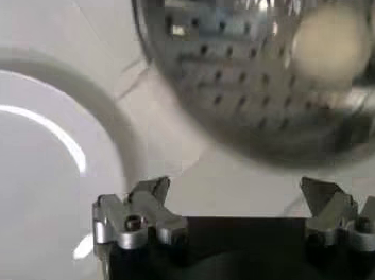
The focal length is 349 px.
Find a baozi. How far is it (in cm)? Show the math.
Position in the image: (331, 41)
Endpoints: (317, 81), (348, 7)
Size in the image = sqrt((348 - 317)**2 + (81 - 7)**2) = 80 px
Actual size ~ 7.3 cm
Depth = focal length * actual size / size in the image = 349 * 7.3 / 80 = 31.8 cm
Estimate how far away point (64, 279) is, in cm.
46.8
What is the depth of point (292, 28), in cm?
34.3
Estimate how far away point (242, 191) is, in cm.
52.5
